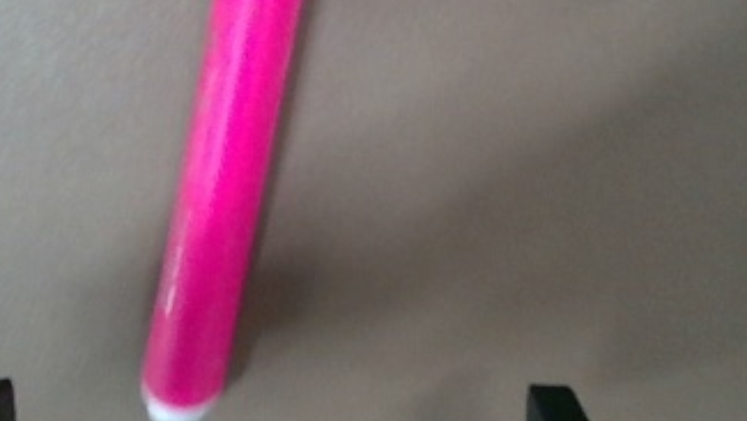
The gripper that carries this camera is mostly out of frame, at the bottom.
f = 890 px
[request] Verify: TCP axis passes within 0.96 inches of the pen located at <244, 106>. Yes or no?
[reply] no
